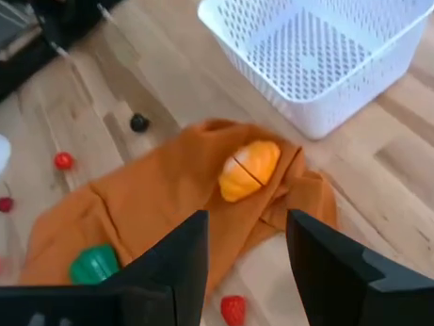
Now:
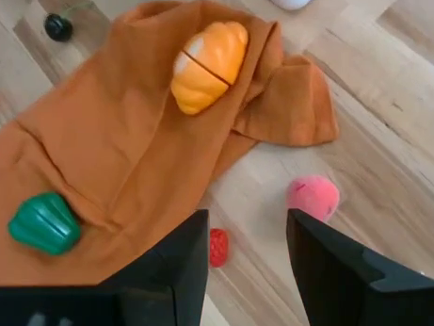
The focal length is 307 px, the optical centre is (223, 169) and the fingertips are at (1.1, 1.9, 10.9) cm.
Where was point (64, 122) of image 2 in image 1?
[127, 192]
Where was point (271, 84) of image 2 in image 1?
[293, 189]
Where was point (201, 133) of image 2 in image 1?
[236, 216]
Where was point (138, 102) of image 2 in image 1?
[190, 186]
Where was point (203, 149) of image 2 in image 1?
[236, 229]
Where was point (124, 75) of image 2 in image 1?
[182, 166]
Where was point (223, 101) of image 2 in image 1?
[256, 196]
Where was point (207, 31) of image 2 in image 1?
[252, 146]
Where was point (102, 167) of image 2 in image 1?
[151, 231]
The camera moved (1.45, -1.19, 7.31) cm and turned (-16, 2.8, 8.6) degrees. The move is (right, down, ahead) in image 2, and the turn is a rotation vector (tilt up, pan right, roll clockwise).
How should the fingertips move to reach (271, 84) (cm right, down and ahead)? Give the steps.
Match in image 1: (293, 189)
Lens distortion: small
Corrected for the turn = (293, 189) rotated by (16, -2.8, -8.6) degrees = (275, 93)
Shift in y = 93 − 84 = 9 px, too small to triangulate
Depth by eye ≈ 21.2 cm
Right of the camera = (x − centre x) × depth / focal length = (271 − 223) × 21.2 / 307 = 3.3 cm
Down from the camera = (y − centre y) × depth / focal length = (84 − 169) × 21.2 / 307 = -5.9 cm
Offset = (right, down, depth) − fingertips = (3.3, -5.9, 21.2) − (1.1, 1.9, 10.9) = (2.2, -7.8, 10.3) cm
If I closed now, would that point be between the fingertips? no
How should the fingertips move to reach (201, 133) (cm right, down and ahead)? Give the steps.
Match in image 1: (236, 216)
Lens distortion: small
Corrected for the turn = (236, 216) rotated by (16, -2.8, -8.6) degrees = (221, 129)
Shift in x = 221 − 201 = 20 px
Pixels from centre = 221 − 223 = -2 px
Depth = (focal length × move right − pixels from centre × move ahead) / shift = (307 × 1.45 − (-2) × 7.31) / 20 = (445.15 − (-14.62)) / 20 = 459.77 / 20 = 23.0 cm
Right of the camera = (x − centre x) × depth / focal length = (201 − 223) × 23.0 / 307 = -1.6 cm
Down from the camera = (y − centre y) × depth / focal length = (133 − 169) × 23.0 / 307 = -2.7 cm
Offset = (right, down, depth) − fingertips = (-1.6, -2.7, 23.0) − (1.1, 1.9, 10.9) = (-2.7, -4.6, 12.1) cm
If I closed now, would that point be between the fingertips? no
